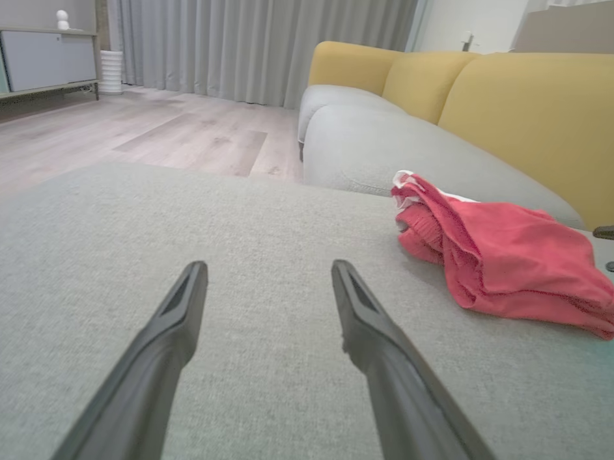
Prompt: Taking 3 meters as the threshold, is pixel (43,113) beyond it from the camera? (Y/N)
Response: N

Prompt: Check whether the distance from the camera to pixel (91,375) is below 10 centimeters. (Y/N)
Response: N

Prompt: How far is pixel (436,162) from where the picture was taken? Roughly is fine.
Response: 78 centimeters

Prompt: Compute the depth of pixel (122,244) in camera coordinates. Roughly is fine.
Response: 26 centimeters

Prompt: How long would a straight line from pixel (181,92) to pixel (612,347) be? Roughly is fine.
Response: 389 centimeters

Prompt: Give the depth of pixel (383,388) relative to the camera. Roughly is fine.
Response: 7 centimeters

